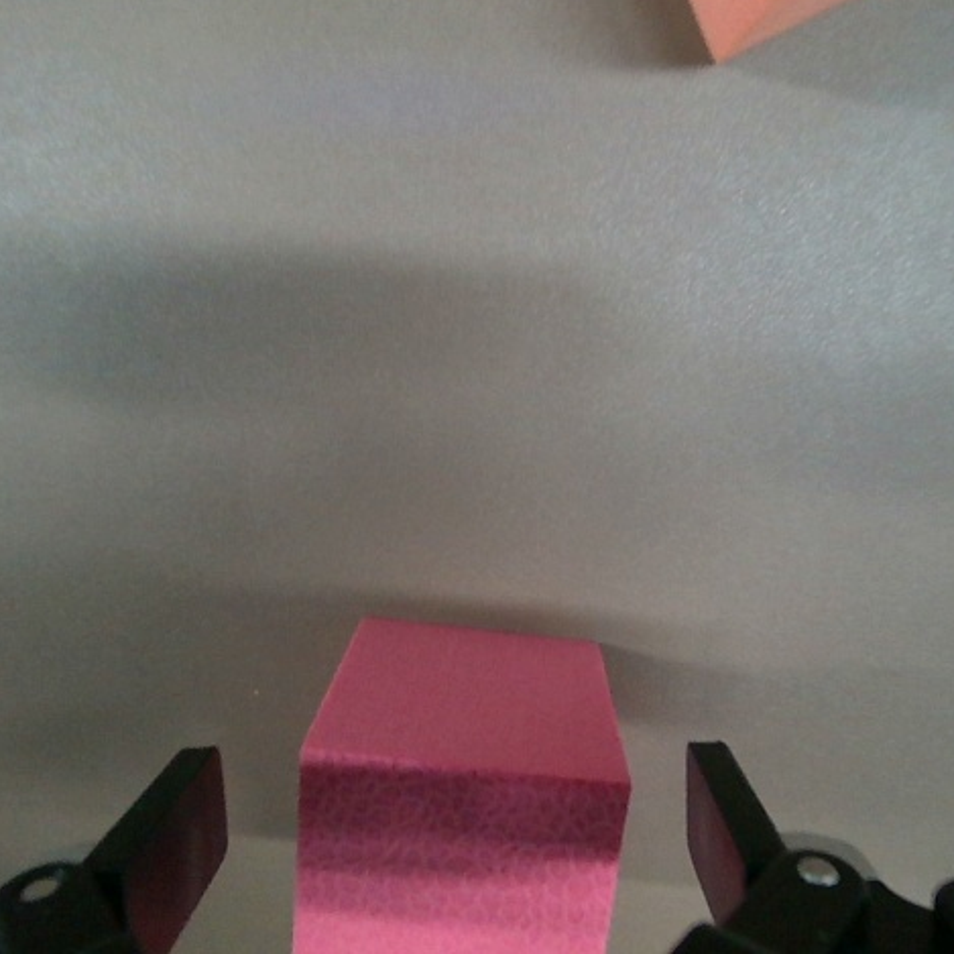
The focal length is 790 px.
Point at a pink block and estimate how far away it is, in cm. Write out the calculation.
Pixel: (466, 782)
Endpoints: (302, 784), (627, 799)
Size in the image = sqrt((627 - 302)^2 + (799 - 784)^2) = 325 px
Actual size ≈ 5.7 cm
Distance = focal length * actual size / size in the image = 790 * 5.7 / 325 = 13.9 cm
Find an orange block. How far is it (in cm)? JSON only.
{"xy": [741, 13], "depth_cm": 13.5}
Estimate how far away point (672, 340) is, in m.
0.179
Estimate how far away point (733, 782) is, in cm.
13.1
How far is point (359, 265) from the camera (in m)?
0.176
